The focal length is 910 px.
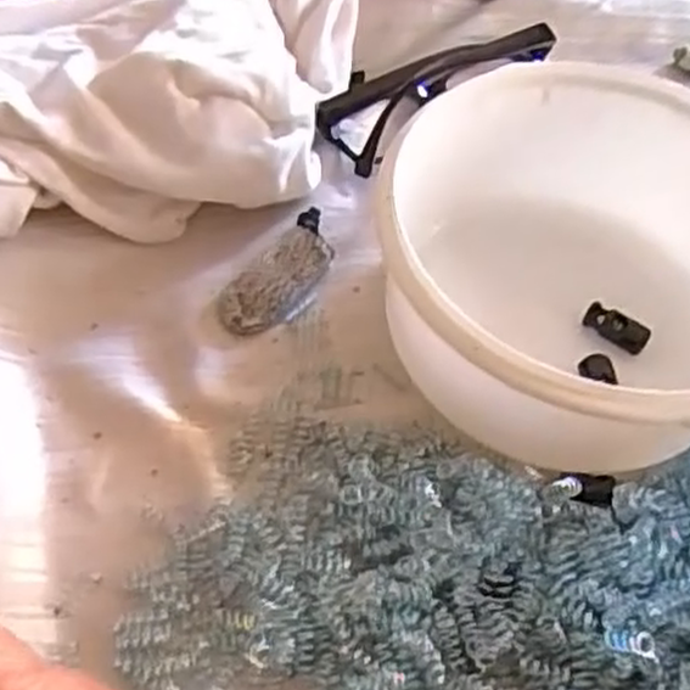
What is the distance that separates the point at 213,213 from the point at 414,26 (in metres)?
0.163

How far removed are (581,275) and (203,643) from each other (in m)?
0.219

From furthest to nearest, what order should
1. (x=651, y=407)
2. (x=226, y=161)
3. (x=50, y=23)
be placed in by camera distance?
(x=50, y=23) > (x=226, y=161) > (x=651, y=407)

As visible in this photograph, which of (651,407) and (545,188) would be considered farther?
(545,188)

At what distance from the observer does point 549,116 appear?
0.375 metres

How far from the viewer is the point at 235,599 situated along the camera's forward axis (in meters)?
0.302

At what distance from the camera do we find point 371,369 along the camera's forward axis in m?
0.365

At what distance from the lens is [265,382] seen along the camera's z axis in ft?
1.180

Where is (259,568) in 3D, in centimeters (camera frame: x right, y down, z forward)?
(-2.8, 7.4, 30.5)

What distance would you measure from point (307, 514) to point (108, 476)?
0.244ft

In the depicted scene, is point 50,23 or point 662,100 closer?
point 662,100

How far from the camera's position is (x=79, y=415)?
1.130 feet

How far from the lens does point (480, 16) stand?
0.467m

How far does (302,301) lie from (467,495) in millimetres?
109

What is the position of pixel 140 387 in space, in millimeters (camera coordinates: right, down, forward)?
(-79, 16, 350)

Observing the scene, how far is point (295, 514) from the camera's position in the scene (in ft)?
1.066

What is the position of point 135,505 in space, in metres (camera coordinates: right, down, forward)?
(-0.075, 0.057, 0.326)

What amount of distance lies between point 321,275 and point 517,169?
95mm

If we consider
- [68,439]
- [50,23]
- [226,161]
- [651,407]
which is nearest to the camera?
[651,407]

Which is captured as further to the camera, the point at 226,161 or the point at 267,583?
the point at 226,161

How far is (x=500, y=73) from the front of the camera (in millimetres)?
364

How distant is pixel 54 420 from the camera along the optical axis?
0.344m
